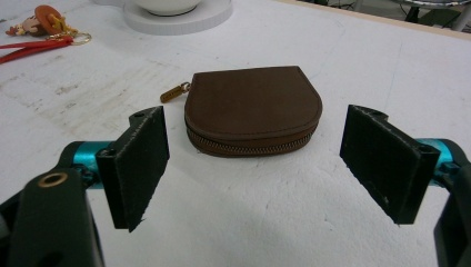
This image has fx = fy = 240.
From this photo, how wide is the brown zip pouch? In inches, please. around 4 in
